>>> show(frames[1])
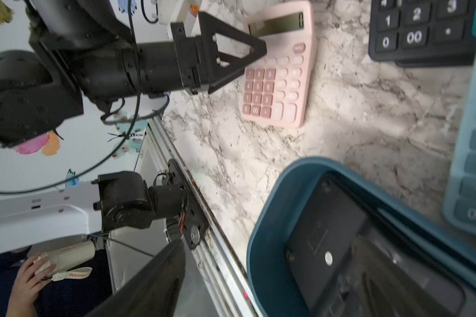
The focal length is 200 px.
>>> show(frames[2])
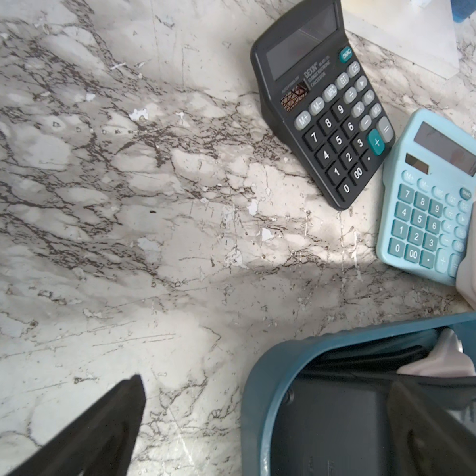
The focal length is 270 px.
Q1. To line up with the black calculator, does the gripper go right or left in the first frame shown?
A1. right

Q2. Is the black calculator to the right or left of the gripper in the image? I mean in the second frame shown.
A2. right

